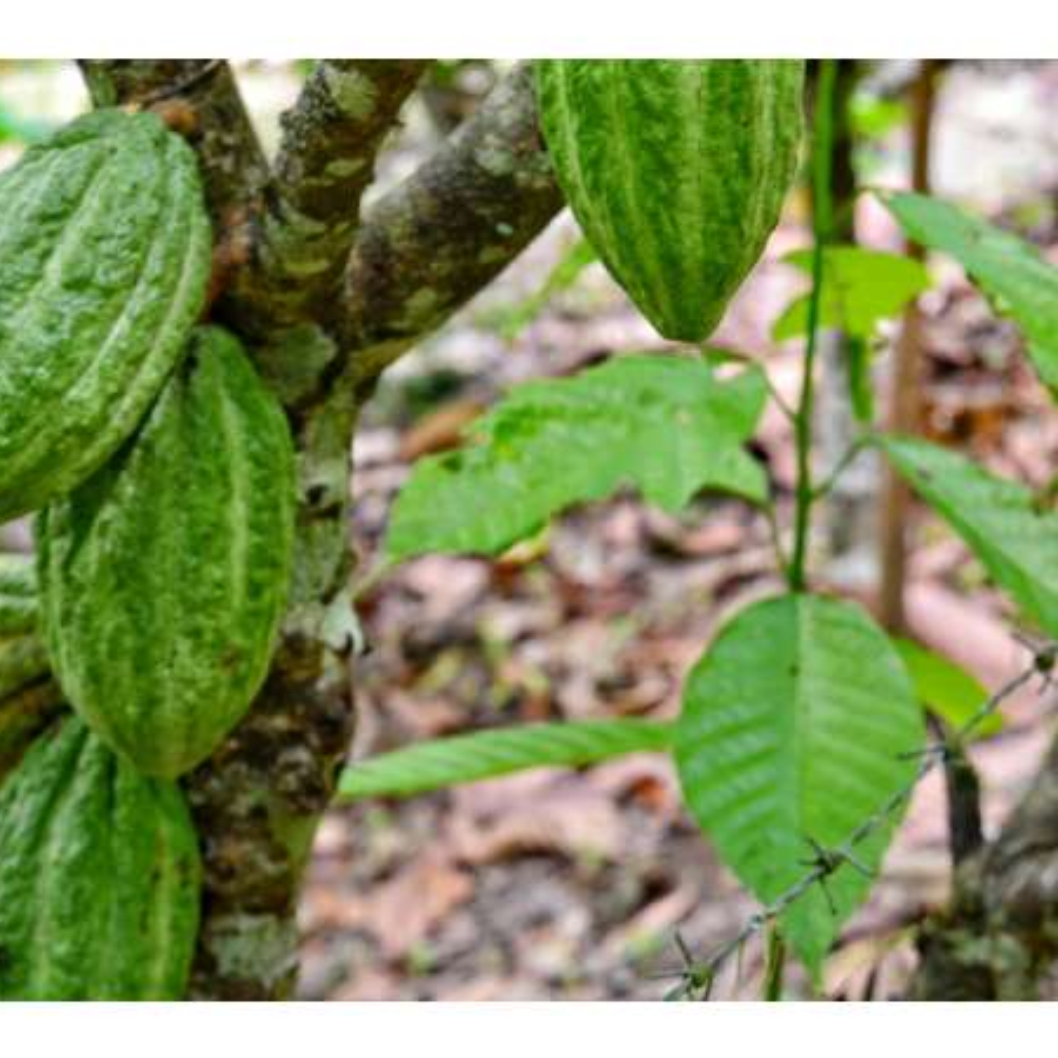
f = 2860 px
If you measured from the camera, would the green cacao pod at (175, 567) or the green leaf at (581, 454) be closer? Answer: green cacao pod
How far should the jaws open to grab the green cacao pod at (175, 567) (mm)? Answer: 92
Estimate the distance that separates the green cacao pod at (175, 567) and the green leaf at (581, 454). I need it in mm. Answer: 254
